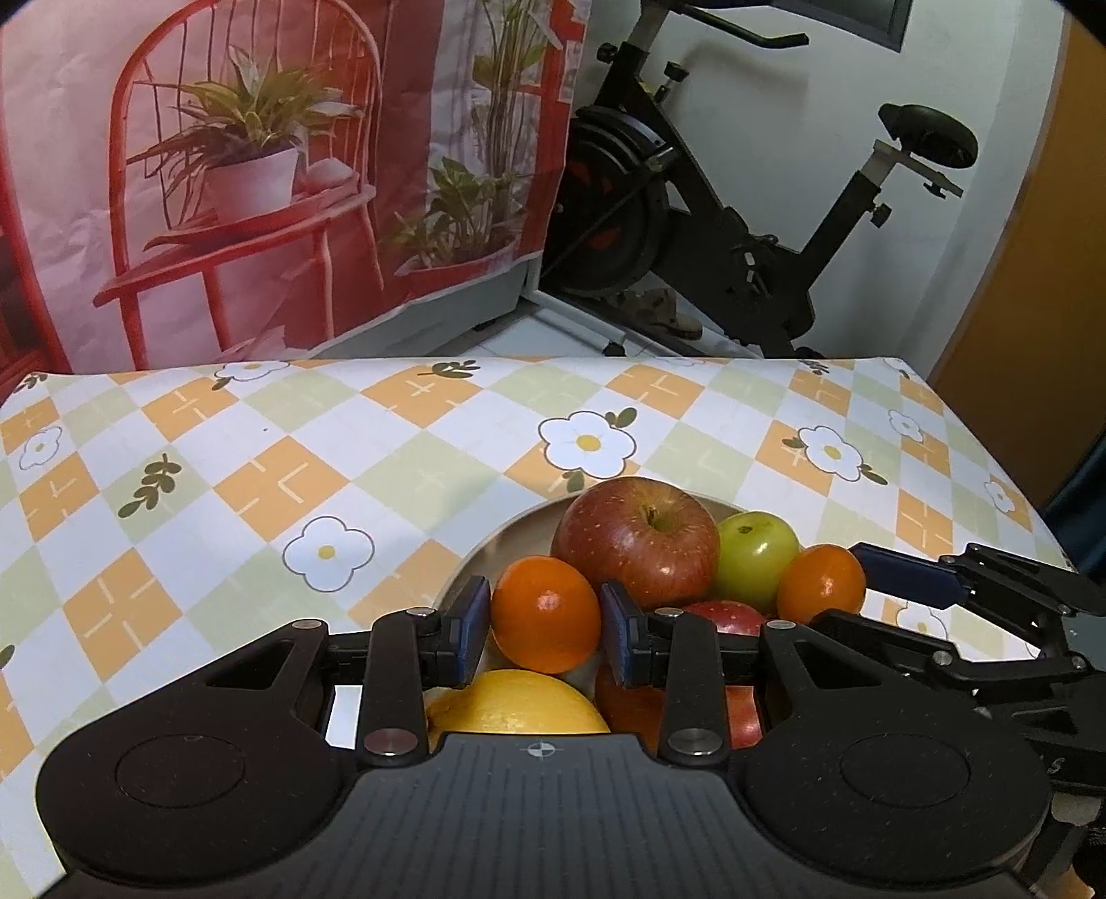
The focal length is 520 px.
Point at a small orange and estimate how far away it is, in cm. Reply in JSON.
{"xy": [547, 622], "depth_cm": 14.0}
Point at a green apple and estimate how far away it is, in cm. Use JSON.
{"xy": [758, 541], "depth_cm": 20.1}
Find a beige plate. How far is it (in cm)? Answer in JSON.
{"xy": [527, 535], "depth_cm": 21.7}
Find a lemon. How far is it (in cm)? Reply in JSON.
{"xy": [509, 700], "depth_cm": 13.1}
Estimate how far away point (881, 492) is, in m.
0.302
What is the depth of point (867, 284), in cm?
106.9
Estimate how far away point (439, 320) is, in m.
1.031
